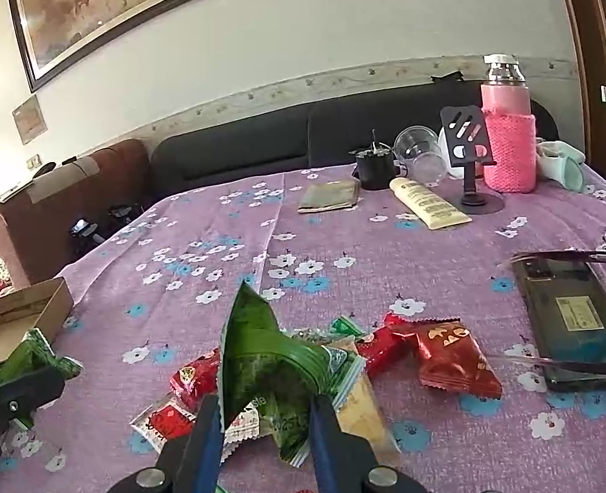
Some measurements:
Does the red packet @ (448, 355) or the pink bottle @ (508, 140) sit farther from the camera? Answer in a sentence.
Between the pink bottle @ (508, 140) and the red packet @ (448, 355), the one that lies farther from the camera is the pink bottle.
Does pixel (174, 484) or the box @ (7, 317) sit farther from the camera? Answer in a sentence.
Between the box @ (7, 317) and pixel (174, 484), the one that lies farther from the camera is the box @ (7, 317).
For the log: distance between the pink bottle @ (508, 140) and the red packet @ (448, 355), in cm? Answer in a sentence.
The segment joining the pink bottle @ (508, 140) and the red packet @ (448, 355) has a length of 35.7 cm.
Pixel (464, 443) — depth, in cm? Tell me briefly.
The distance from the camera to pixel (464, 443) is 16.0 cm.
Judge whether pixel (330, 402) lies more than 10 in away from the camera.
No
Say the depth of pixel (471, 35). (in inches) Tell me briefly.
The z-distance from the camera to pixel (471, 35) is 54.4 in.
